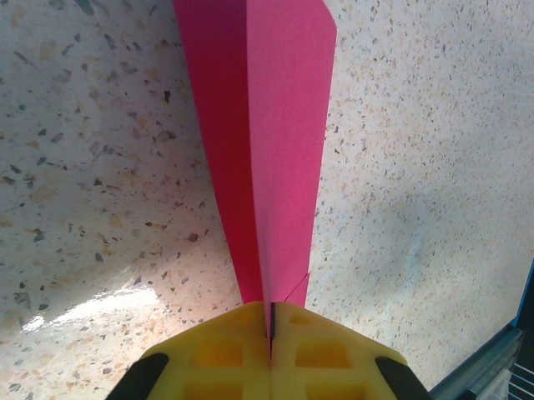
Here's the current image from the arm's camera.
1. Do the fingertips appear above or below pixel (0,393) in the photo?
Above.
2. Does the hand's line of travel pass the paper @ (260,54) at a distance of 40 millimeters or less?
No.
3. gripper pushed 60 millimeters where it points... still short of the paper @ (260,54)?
No.
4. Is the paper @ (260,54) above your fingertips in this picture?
Yes.
